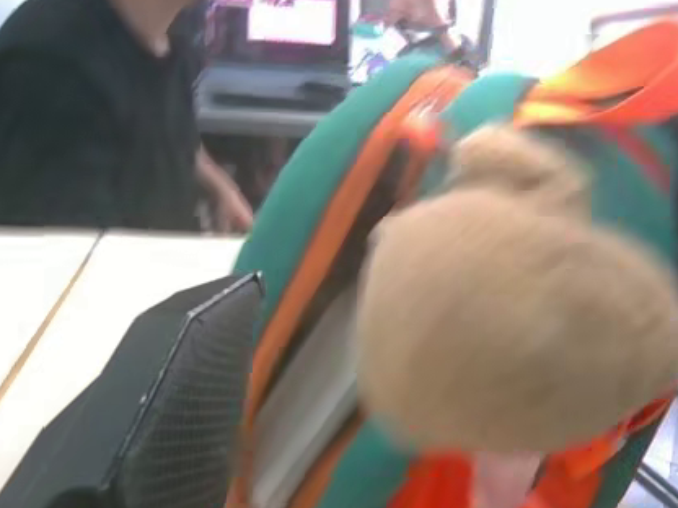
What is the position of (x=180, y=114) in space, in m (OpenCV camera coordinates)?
(-0.226, -0.201, 0.949)

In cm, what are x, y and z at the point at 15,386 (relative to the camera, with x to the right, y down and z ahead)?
(-20.5, 8.5, 43.2)

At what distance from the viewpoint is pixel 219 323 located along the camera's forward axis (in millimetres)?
86

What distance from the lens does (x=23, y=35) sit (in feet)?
2.737

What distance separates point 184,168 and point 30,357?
54.2 centimetres

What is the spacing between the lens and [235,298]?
0.313 ft

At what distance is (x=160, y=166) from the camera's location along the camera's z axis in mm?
938

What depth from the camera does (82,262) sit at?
2.013 ft

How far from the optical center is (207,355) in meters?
0.081

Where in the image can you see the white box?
[303,404]

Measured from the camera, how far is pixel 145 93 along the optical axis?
90.7 centimetres

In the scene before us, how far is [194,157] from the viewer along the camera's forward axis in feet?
3.216
